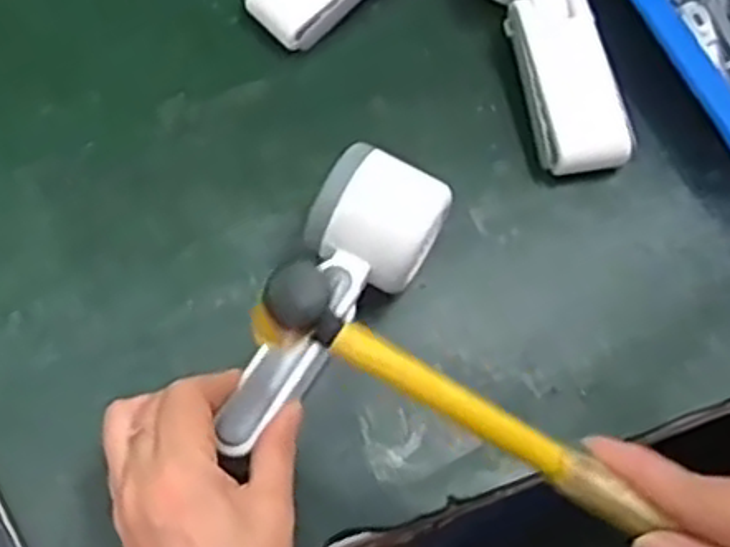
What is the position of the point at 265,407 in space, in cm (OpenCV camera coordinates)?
(-4.3, 5.8, 40.8)

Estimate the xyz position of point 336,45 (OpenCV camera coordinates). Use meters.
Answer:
(-0.017, -0.128, 0.542)

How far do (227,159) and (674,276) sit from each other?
0.239 metres

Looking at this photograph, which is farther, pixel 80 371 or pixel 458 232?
pixel 458 232

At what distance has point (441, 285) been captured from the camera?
488 mm

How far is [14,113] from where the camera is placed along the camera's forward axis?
503mm

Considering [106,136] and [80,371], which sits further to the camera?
[106,136]

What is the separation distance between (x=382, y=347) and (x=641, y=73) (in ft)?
0.903

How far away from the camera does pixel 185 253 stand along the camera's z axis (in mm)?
477

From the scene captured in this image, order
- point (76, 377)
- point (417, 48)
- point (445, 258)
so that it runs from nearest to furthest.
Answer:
1. point (76, 377)
2. point (445, 258)
3. point (417, 48)

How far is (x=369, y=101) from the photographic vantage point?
1.746 ft

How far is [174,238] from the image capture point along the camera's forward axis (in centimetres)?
48.0

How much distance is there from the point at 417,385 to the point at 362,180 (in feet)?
0.452

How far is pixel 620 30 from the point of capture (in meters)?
0.538

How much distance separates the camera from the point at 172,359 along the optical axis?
0.455 m

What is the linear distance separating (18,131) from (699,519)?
1.240 feet

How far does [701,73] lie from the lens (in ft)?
1.715

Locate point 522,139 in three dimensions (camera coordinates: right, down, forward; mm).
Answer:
(85, -73, 534)

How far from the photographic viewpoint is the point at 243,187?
50.2 cm

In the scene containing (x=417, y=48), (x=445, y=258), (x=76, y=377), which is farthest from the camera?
(x=417, y=48)

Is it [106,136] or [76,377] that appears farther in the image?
[106,136]

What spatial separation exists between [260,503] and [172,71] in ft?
0.860

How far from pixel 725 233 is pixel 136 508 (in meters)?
0.333
